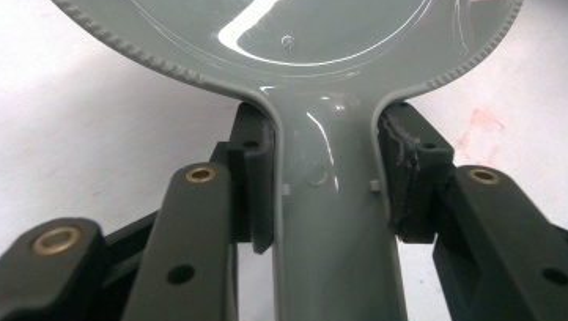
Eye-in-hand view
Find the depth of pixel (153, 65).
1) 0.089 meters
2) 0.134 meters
1)
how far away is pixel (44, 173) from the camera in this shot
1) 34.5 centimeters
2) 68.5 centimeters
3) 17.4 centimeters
3)
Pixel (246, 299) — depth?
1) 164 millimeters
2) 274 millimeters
1)
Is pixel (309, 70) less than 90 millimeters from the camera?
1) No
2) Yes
1)
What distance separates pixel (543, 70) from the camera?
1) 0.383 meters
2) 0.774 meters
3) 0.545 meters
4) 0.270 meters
4)
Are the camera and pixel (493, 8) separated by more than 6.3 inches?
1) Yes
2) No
2)
